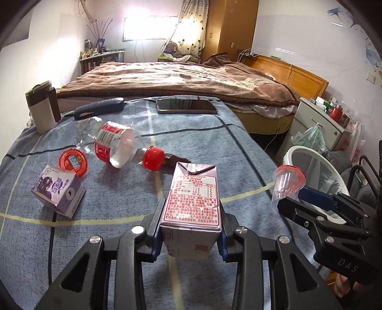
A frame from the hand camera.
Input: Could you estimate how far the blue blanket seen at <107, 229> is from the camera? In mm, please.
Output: 135 mm
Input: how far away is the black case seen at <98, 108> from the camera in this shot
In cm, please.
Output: 30.2 cm
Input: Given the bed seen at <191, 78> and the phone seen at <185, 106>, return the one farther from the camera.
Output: the bed
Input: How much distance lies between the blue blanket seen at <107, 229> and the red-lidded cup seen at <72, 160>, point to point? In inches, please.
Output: 4.4 in
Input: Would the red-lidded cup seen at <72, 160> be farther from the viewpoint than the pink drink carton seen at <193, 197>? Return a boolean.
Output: true
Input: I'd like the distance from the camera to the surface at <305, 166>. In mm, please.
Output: 329 mm
